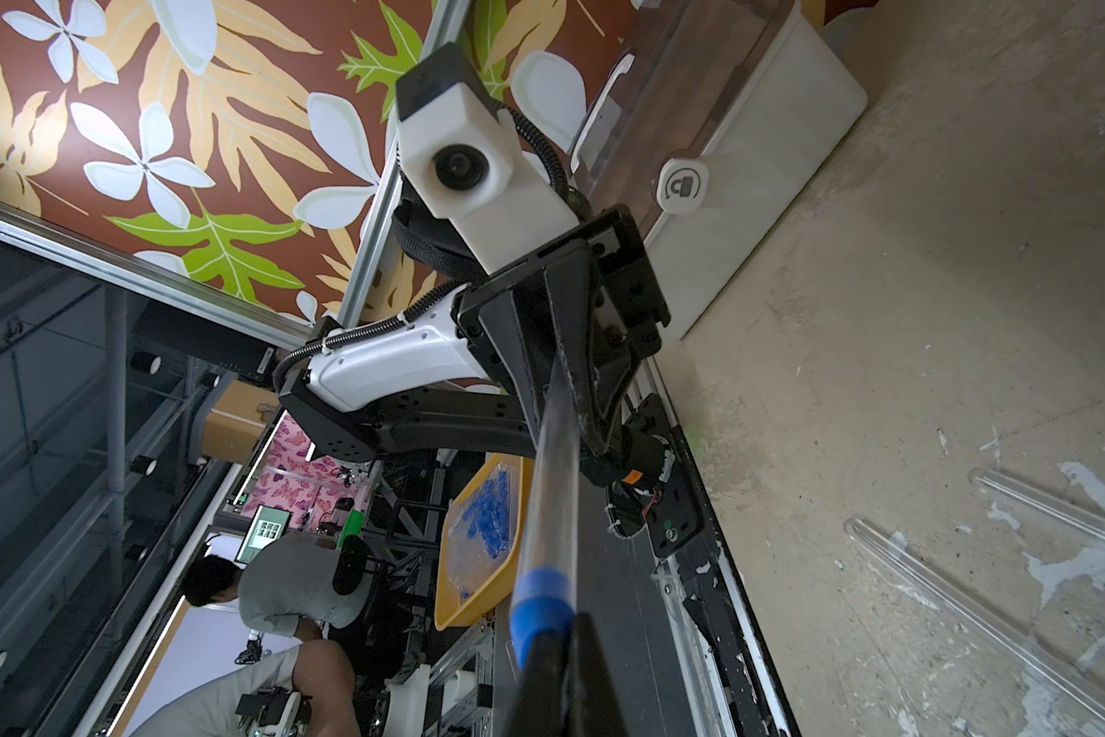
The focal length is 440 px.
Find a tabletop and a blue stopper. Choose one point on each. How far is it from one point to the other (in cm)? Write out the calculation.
Tabletop: at (951, 236), depth ≈ 33.4 cm
Blue stopper: at (543, 600), depth ≈ 9.5 cm
Offset across the image ≈ 33.8 cm
Depth offset = 33.4 − 9.5 = 23.9 cm
Distance = √(offset across the image² + depth offset²) = √(33.8² + 23.9²) = 41.4 cm
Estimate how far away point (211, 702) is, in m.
0.802
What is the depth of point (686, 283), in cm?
53.5
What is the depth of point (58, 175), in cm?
55.1
